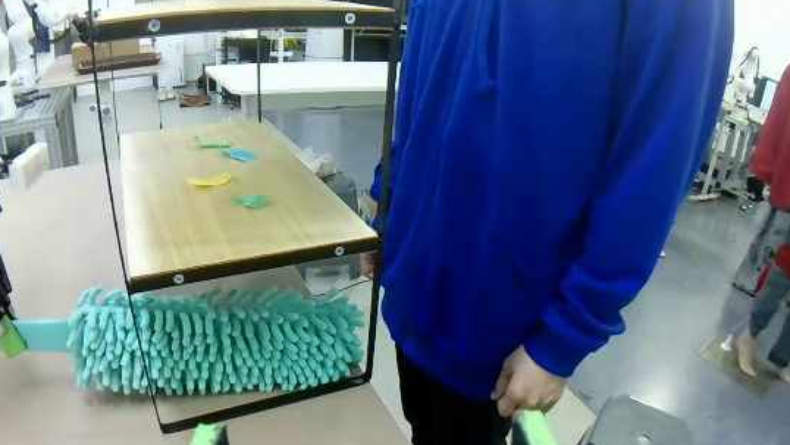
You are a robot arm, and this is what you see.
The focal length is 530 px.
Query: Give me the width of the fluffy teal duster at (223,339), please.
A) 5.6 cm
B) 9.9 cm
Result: B
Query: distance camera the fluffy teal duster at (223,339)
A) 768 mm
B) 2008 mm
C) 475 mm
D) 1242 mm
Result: C
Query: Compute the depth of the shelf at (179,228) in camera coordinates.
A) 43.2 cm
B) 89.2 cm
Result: A
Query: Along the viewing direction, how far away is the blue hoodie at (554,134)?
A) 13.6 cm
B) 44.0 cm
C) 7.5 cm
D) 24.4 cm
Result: B
